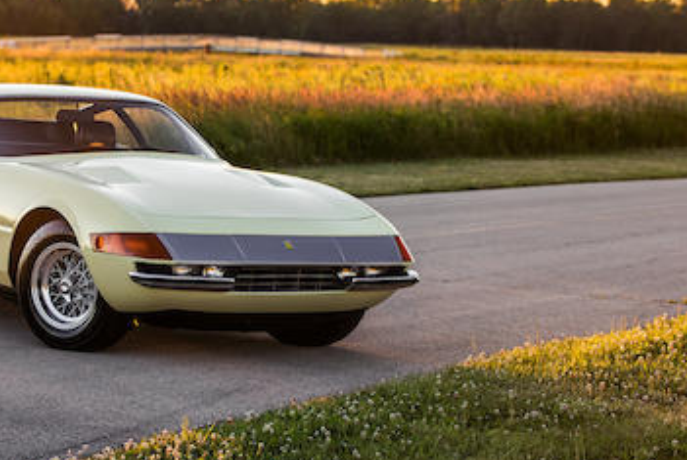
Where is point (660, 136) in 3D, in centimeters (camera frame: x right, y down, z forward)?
(792, -237, 3645)

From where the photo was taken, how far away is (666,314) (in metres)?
10.6

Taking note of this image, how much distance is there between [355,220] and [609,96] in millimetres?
28805

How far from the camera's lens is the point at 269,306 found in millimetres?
7977

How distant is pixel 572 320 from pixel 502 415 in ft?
11.6

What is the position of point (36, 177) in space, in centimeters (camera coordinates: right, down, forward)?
(-185, -32, 849)

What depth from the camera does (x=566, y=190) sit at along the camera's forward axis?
73.5 ft

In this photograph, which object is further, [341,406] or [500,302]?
[500,302]

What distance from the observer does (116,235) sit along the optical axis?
7.83 metres

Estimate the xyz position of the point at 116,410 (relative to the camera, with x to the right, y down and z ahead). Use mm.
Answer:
(-1102, 875, 6920)

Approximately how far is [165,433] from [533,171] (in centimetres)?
2078

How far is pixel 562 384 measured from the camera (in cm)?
752

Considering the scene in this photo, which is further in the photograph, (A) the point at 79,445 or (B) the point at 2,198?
(B) the point at 2,198

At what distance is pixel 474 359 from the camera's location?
8.25 m

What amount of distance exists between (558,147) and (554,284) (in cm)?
2081

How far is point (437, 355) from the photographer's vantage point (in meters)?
8.83

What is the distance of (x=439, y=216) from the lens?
17.7 meters

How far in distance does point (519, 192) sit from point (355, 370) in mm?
13814

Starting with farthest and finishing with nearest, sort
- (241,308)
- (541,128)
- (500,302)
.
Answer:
(541,128)
(500,302)
(241,308)

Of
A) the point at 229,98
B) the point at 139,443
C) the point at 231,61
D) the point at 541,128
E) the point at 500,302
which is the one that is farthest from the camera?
the point at 231,61

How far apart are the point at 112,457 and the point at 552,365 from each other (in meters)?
3.07

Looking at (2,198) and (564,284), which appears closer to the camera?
(2,198)

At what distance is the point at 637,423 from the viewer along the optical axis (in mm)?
6682
